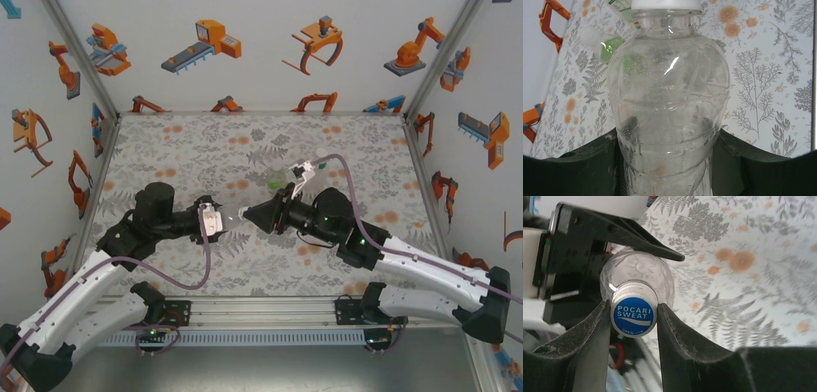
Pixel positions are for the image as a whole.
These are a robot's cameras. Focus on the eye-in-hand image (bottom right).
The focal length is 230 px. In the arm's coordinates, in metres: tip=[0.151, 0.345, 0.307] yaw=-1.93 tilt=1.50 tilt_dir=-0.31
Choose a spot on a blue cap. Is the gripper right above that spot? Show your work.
Blue cap: pixel (633, 311)
Going straight down, the gripper lands at: (634, 306)
Gap right in the picture ~ 0.004 m
Gap up in the picture ~ -0.008 m
Picture right, in the arm's axes = (cos(yaw), sin(yaw)) = (cos(-1.93), sin(-1.93)) = (-0.352, -0.936)
Picture up, in the arm's axes = (-sin(yaw), cos(yaw)) = (0.936, -0.352)
Move = gap right * picture right + gap up * picture up = 0.004 * (-0.352, -0.936) + (-0.008) * (0.936, -0.352) = (-0.009, -0.001) m
New position = tip + move = (0.151, 0.345) + (-0.009, -0.001) = (0.142, 0.344) m
Length of the move = sqrt((-0.009)**2 + (-0.001)**2) = 0.009 m
Lined up (within 0.02 m)? 0.009 < 0.02, so yes
